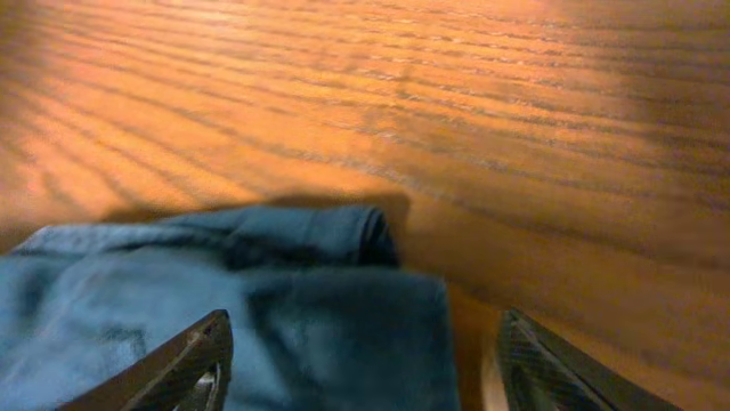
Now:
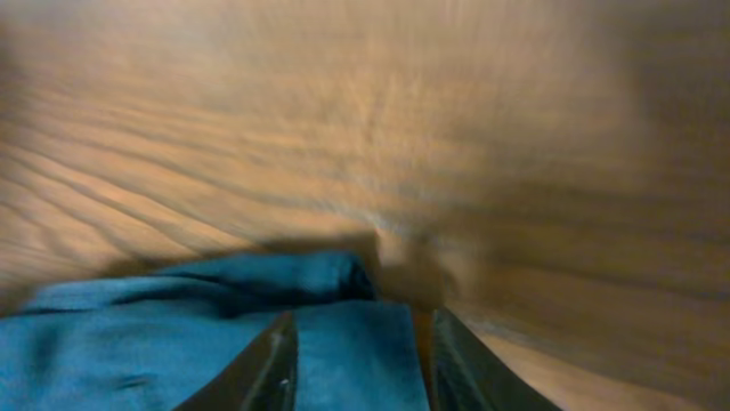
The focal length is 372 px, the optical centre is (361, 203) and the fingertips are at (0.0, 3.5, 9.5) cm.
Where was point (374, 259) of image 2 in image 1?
[401, 220]
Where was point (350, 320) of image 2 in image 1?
[369, 288]
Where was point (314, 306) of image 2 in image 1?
[329, 268]
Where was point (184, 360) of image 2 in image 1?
[180, 311]
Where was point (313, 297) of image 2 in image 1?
[329, 255]
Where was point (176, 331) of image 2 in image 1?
[175, 281]
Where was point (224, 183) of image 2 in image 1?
[239, 133]
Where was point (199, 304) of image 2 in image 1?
[203, 255]
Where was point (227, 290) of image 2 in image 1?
[235, 243]
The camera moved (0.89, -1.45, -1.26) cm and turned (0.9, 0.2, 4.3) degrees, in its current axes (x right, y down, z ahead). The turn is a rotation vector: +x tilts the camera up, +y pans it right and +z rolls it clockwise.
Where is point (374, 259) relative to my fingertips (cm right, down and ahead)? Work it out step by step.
In image 1: (401, 220)
Lens distortion: small
With the camera's turn undone = (401, 220) rotated by (-0.9, -0.2, -4.3) degrees = (401, 223)
Disparity in y = 223 - 259 = -36 px
Pixels from centre = 223 - 203 = 20 px
Depth = (focal length · move down - pixels from centre · move ahead) / disparity = (372 · (-1.45) - 20 · (-1.26)) / (-36) = (-539.4 - (-25.2)) / (-36) = -514.2 / (-36) = 14.3 cm
Right of the camera = (x - centre x) · depth / focal length = (374 - 361) · 14.3 / 372 = 0.5 cm
Down from the camera = (y - centre y) · depth / focal length = (259 - 203) · 14.3 / 372 = 2.2 cm
From the fingertips = (right, down, depth) - fingertips = (0.5, 2.2, 14.3) - (0.0, 3.5, 9.5) = (0.5, -1.3, 4.8) cm
Would closing now pinch that exact spot? no
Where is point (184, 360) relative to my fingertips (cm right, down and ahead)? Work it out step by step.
In image 1: (180, 311)
Lens distortion: small
With the camera's turn undone = (180, 311) rotated by (-0.9, -0.2, -4.3) degrees = (186, 331)
Disparity in y = 331 - 360 = -29 px
Pixels from centre = 331 - 203 = 128 px
Depth = (focal length · move down - pixels from centre · move ahead) / disparity = (372 · (-1.45) - 128 · (-1.26)) / (-29) = (-539.4 - (-161.28)) / (-29) = -378.12 / (-29) = 13.0 cm
Right of the camera = (x - centre x) · depth / focal length = (184 - 361) · 13.0 / 372 = -6.2 cm
Down from the camera = (y - centre y) · depth / focal length = (360 - 203) · 13.0 / 372 = 5.5 cm
From the fingertips = (right, down, depth) - fingertips = (-6.2, 5.5, 13.0) - (0.0, 3.5, 9.5) = (-6.2, 2.0, 3.5) cm
Would closing now pinch that exact spot? no
